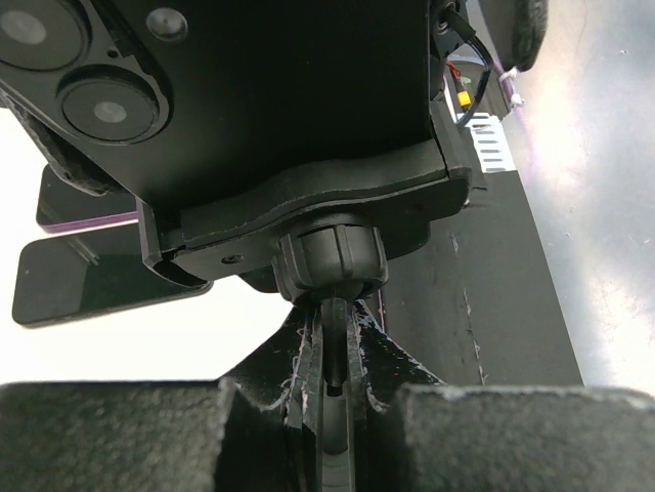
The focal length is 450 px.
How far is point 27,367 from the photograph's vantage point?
0.31m

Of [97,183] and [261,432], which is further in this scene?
[97,183]

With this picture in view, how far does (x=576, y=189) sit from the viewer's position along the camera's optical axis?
0.36 meters

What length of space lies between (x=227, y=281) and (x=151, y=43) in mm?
273

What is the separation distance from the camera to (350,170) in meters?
0.10

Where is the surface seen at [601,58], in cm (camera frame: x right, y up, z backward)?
(27.0, 18.4, -42.6)

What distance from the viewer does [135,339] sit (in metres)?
0.32

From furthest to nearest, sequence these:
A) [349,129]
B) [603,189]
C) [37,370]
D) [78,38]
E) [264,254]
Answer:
[603,189]
[37,370]
[264,254]
[349,129]
[78,38]

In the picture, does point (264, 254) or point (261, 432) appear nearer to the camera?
point (261, 432)

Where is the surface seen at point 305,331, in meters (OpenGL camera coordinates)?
(-0.005, -0.020, -0.106)

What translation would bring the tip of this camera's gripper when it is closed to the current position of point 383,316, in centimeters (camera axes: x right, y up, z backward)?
(3.6, -3.0, -16.6)

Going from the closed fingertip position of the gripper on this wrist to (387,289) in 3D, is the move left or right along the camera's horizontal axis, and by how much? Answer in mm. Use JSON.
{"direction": "right", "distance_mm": 40}

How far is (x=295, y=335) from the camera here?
0.10 metres

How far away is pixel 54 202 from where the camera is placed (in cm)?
37.4

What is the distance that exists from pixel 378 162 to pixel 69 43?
0.209 ft

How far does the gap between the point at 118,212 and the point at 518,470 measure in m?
0.39

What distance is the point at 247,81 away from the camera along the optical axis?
83 millimetres

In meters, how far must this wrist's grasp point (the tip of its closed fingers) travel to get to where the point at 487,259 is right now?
0.22

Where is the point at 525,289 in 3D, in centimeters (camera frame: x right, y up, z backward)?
(14.4, -3.2, -31.7)

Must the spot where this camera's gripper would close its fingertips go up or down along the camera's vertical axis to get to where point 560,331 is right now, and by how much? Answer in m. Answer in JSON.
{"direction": "down", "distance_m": 0.040}

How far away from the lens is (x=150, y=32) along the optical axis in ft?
0.24

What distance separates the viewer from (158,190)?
0.10m

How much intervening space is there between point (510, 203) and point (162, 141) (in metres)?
0.32

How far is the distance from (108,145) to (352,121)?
0.05 m

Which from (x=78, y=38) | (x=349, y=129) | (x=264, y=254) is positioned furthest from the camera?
(x=264, y=254)

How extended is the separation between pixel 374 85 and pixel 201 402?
7.3cm

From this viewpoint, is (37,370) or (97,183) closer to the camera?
(97,183)
